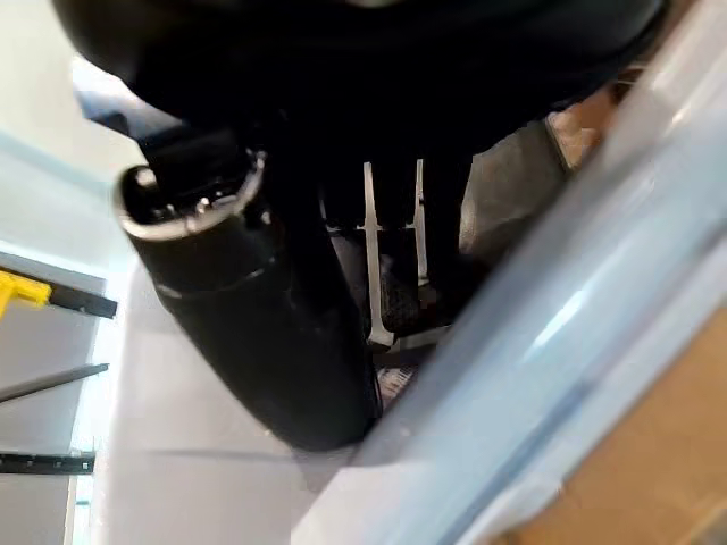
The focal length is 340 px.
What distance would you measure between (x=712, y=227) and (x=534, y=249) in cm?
3.2

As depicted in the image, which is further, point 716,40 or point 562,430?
point 562,430

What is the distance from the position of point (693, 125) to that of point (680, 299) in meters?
0.04

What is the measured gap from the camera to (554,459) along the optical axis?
0.10 m

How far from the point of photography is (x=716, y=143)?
0.220 ft

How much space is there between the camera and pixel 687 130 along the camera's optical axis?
6.8 centimetres

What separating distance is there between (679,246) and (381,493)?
0.08 metres

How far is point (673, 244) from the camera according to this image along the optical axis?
7.1 centimetres

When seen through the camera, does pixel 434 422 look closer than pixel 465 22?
No

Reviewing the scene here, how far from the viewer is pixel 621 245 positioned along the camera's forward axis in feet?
0.24

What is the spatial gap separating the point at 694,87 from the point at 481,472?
0.09 m

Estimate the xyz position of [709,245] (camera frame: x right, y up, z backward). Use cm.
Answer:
(7.1, 0.7, -6.9)

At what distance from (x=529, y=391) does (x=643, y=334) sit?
0.05m

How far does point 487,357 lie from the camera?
70mm

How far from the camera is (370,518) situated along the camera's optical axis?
0.08 meters

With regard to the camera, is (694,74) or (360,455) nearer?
(694,74)

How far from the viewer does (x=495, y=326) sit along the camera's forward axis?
0.07 m

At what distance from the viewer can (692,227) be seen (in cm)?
7.0

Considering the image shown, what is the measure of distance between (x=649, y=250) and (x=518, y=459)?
0.179 ft

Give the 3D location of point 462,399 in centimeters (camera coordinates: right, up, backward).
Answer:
(2.1, -2.4, -7.0)

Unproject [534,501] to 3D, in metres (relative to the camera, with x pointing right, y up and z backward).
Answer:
(0.053, -0.068, -0.106)
